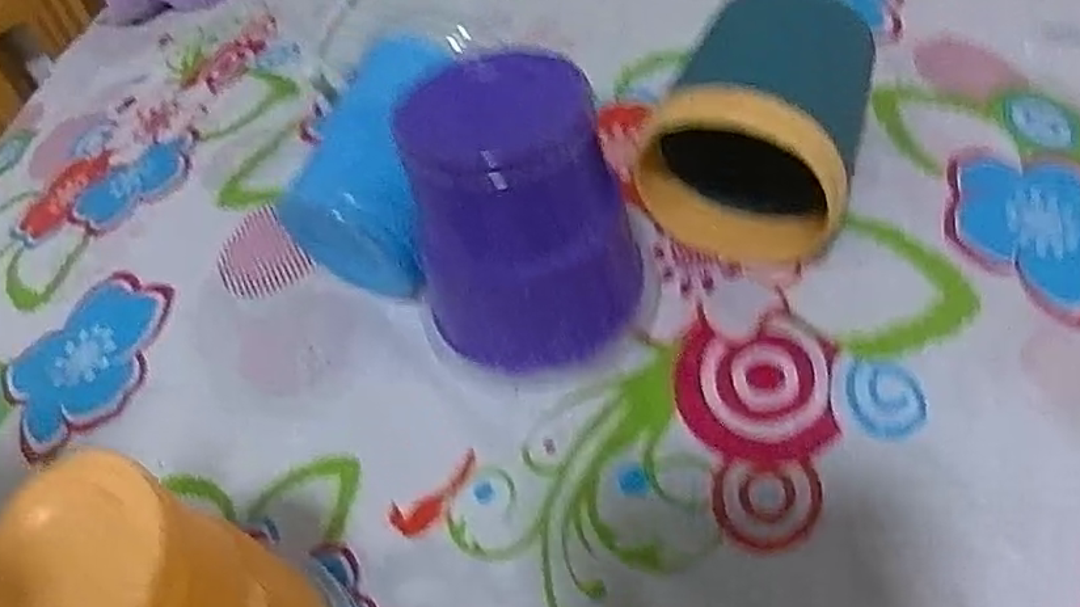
(1) Check the length of the purple cup at (x=535, y=274).
Solution: 0.089 m
(2) How far is the blue cup at (x=345, y=209) from where the picture was taken?
Solution: 0.236 m
(3) 0.02 m wide hole, the purple cup at (x=535, y=274) pass or not
True or false?
Solution: false
(4) What's the distance between the blue cup at (x=345, y=209) and the purple cup at (x=535, y=274)?
Solution: 0.067 m
(5) From where this photo was taken, how far away is the purple cup at (x=535, y=274)?
Solution: 0.208 m
